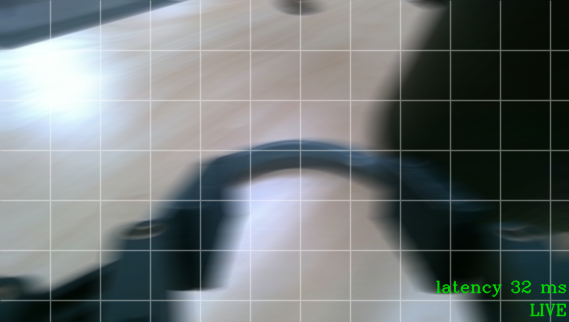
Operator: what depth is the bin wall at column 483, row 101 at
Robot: Looks like 185 mm.
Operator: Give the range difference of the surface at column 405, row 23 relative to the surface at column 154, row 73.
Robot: The gap is 196 mm.
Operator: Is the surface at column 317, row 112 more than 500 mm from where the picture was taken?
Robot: no
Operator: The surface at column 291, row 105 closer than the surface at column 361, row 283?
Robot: no
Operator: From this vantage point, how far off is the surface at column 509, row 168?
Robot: Roughly 190 mm from the viewpoint.
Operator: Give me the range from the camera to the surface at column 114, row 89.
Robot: Estimated at 250 mm.
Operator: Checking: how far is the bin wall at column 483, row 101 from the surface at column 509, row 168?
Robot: 48 mm or so.
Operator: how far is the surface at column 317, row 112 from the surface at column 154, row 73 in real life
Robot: That's roughly 159 mm.
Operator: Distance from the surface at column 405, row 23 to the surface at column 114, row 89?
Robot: I'd say 437 mm.
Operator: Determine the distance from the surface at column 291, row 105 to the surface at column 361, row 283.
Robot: Looks like 172 mm.
